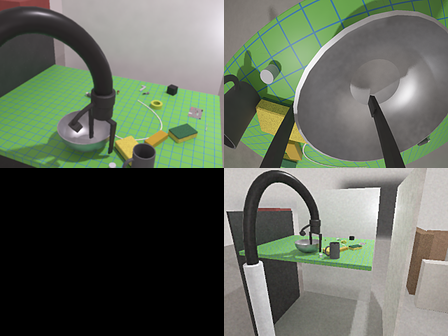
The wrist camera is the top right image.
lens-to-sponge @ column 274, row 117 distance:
16 cm.
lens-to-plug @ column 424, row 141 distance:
26 cm.
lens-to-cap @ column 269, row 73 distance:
13 cm.
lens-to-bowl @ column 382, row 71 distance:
15 cm.
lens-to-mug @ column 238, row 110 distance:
12 cm.
